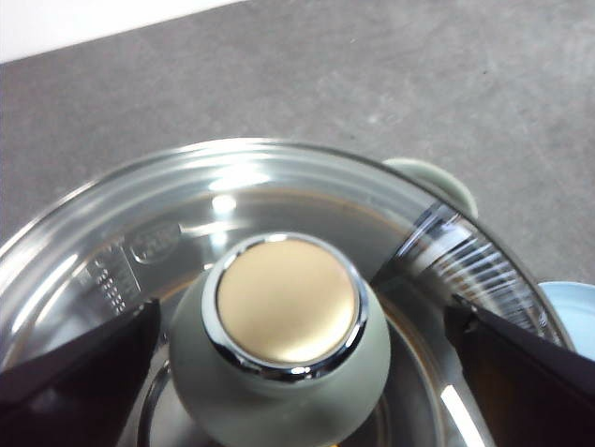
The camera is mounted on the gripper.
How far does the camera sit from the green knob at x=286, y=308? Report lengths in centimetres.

Close to 12.0 centimetres.

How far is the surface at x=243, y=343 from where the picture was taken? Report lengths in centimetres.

It's 11.5 centimetres away.

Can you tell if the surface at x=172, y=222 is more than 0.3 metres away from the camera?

no

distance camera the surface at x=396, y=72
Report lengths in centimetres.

Around 52.1 centimetres.

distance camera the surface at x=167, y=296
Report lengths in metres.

0.205 metres or so.

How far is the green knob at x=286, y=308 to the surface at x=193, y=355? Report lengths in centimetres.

Approximately 3.3 centimetres.

